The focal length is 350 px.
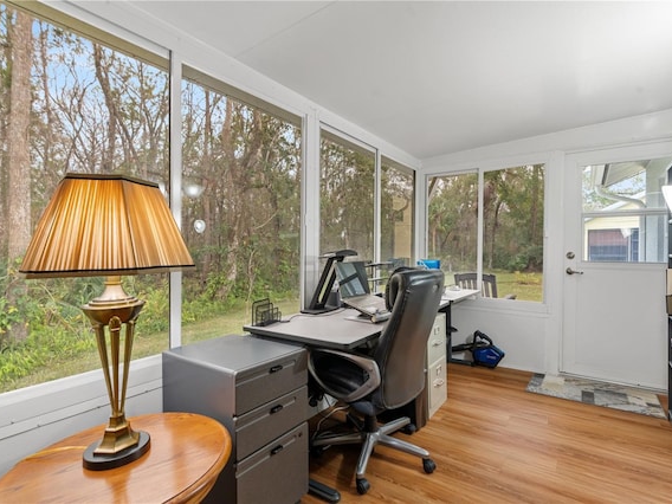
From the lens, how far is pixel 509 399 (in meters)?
2.74

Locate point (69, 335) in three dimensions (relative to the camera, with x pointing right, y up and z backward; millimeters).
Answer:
(-1089, -341, -1475)

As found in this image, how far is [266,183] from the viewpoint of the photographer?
2312 mm

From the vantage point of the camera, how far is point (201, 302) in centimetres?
194

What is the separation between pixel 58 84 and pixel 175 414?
1378mm

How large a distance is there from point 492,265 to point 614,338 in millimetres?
1195

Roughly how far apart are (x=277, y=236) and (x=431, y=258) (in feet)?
7.55

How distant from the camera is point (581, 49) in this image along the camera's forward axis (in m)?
1.92

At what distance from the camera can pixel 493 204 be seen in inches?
143

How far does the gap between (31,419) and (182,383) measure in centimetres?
49

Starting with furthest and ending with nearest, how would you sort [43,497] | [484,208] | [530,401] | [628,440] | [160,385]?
[484,208] > [530,401] > [628,440] > [160,385] > [43,497]

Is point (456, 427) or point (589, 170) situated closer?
point (456, 427)

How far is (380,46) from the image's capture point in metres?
1.91

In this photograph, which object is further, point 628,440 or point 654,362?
point 654,362

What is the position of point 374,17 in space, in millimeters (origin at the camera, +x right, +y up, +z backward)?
(188, 1130, -1683)

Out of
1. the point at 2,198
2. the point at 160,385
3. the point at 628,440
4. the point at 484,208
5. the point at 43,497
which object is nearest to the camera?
the point at 43,497

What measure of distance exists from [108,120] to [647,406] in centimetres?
392

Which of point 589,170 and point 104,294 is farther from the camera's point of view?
point 589,170

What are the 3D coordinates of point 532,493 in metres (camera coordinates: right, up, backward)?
(0.97, -1.18, -1.68)

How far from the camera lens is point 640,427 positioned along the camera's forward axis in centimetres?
229

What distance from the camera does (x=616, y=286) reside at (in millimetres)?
2985

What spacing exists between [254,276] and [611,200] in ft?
10.2

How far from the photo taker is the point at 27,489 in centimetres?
93
